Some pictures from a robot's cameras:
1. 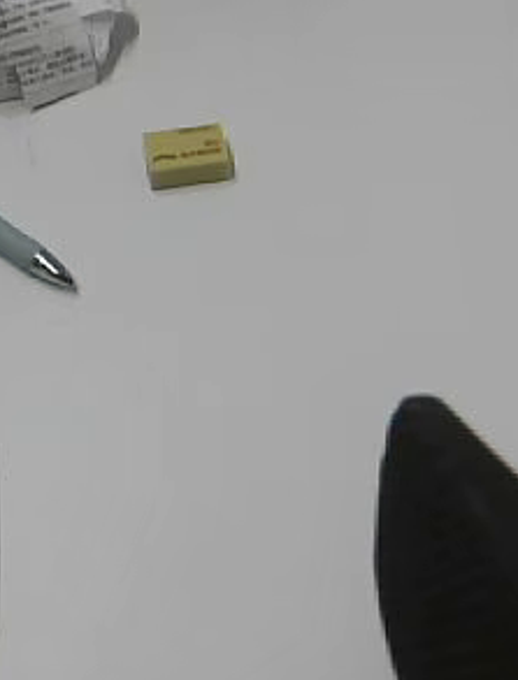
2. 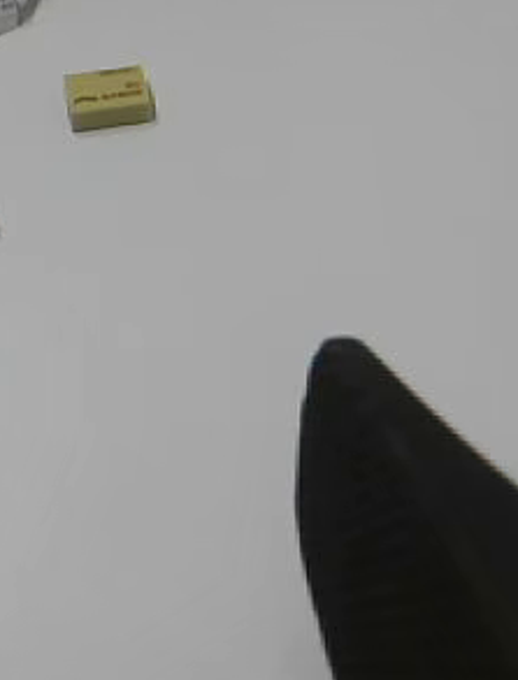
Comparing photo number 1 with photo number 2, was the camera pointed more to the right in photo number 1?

no

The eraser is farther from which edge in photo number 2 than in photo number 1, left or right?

right

